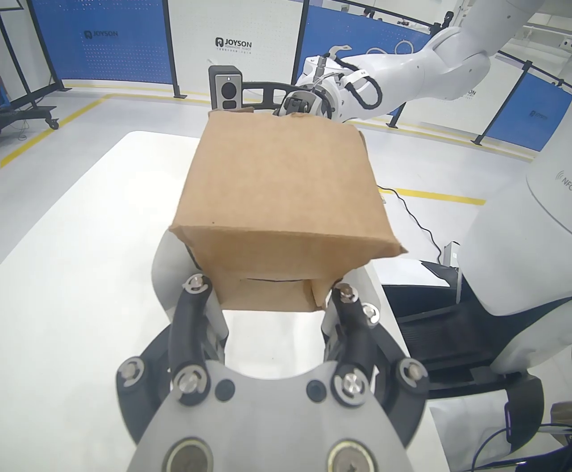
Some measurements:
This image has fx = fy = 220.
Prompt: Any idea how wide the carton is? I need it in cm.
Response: I'd say 7.4 cm.

